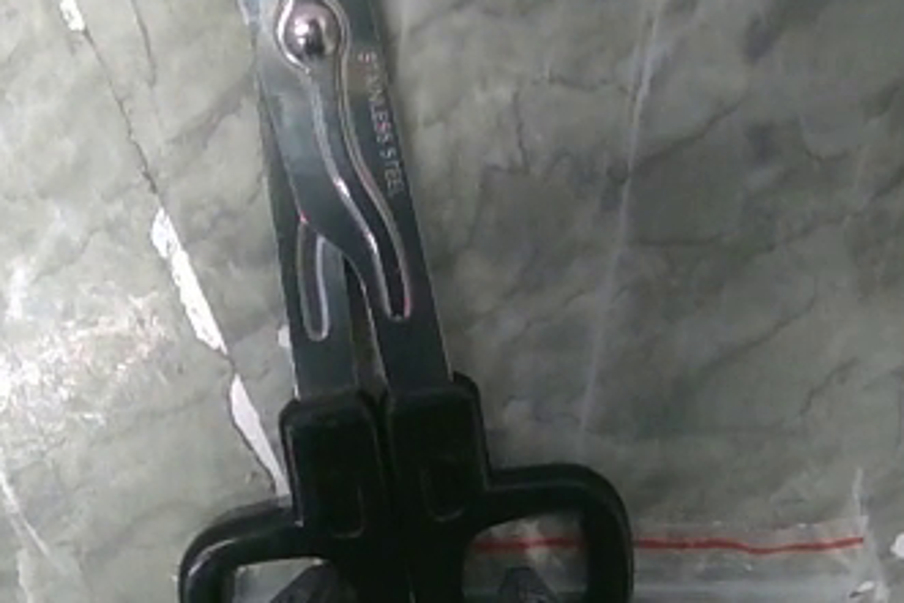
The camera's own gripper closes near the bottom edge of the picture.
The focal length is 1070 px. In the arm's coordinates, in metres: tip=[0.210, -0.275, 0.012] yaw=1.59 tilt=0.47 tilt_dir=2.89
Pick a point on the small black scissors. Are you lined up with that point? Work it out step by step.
Small black scissors: pixel (394, 489)
Going straight down, the gripper lands at: (418, 583)
Gap right in the picture: about -0.004 m
Gap up in the picture: about 0.017 m
Picture right, in the arm's axes = (cos(yaw), sin(yaw)) = (cos(1.59), sin(1.59)) = (-0.019, 1.000)
Picture up, in the arm's axes = (-sin(yaw), cos(yaw)) = (-1.000, -0.019)
Move = gap right * picture right + gap up * picture up = -0.004 * (-0.019, 1.000) + 0.017 * (-1.000, -0.019) = (-0.017, -0.004) m
New position = tip + move = (0.210, -0.275) + (-0.017, -0.004) = (0.193, -0.279) m
Distance to move = sqrt((-0.017)^2 + (-0.004)^2) = 0.017 m
Lined up (within 0.02 m)? 0.017 < 0.02, so yes
